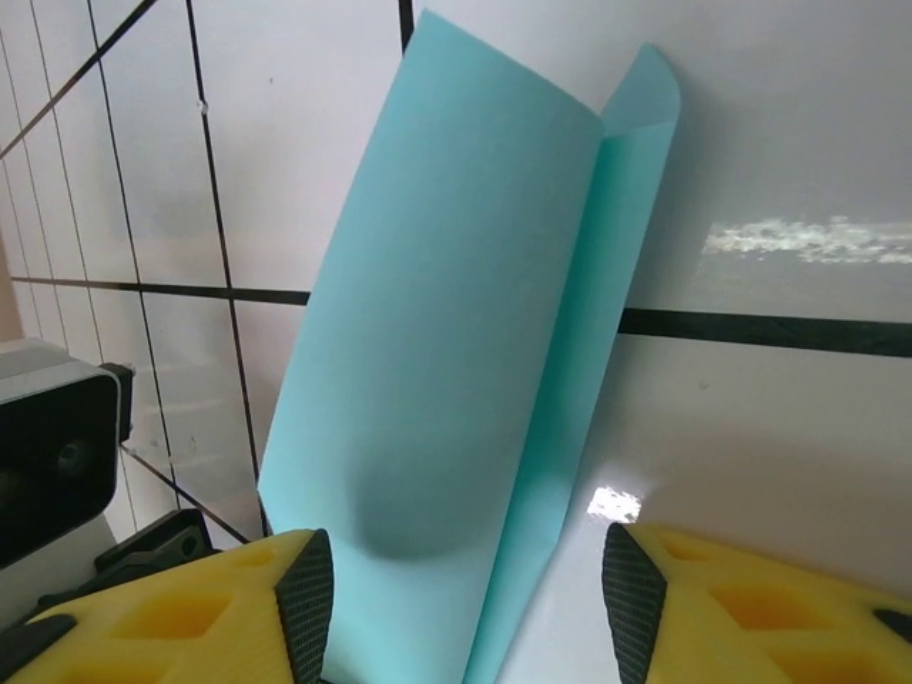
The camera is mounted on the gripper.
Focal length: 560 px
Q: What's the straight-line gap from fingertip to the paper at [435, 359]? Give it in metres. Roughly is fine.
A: 0.03 metres
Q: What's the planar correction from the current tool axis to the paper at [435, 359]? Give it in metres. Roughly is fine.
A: left by 0.01 metres, up by 0.03 metres
